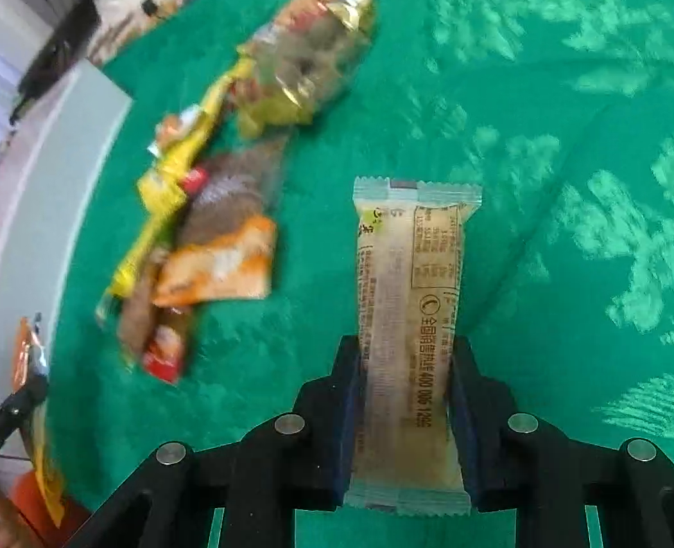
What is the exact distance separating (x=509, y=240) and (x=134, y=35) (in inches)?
45.40

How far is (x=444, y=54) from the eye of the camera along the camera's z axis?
239mm

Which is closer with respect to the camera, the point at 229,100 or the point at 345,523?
the point at 345,523

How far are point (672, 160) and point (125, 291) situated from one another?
376 mm

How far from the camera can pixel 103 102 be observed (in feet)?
1.38

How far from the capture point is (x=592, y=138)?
0.572 ft

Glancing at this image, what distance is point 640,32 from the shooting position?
0.17 meters

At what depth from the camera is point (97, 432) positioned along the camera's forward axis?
296 mm

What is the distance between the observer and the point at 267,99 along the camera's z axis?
242 mm

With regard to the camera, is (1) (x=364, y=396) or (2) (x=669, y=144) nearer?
(1) (x=364, y=396)

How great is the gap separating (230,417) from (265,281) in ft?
0.30

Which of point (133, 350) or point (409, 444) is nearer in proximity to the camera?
point (409, 444)

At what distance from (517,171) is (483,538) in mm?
188

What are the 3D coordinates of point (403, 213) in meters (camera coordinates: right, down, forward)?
(0.018, -0.016, 0.106)

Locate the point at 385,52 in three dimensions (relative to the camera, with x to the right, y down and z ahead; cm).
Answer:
(3.2, -16.7, 26.5)

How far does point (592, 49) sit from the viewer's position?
0.19m

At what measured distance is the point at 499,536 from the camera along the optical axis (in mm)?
142

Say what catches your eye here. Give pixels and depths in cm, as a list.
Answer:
- light green wrapper [408, 308]: 10.4 cm
